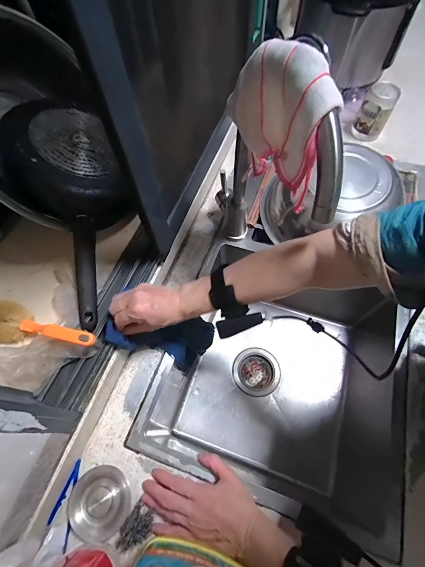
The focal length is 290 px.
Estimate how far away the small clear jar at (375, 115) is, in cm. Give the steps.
Edges: (390, 82), (360, 140)
Actual span ≈ 17.1 cm
Apparent span = √((390 − 360)² + (140 − 82)²) = 65 px
Distance = focal length × actual span / apparent span = 290 × 17.1 / 65 = 76.3 cm
